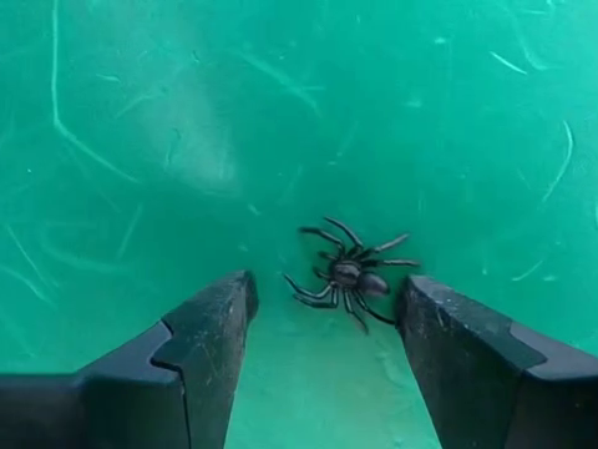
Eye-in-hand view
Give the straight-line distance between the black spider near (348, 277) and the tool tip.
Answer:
approximately 1.2 centimetres
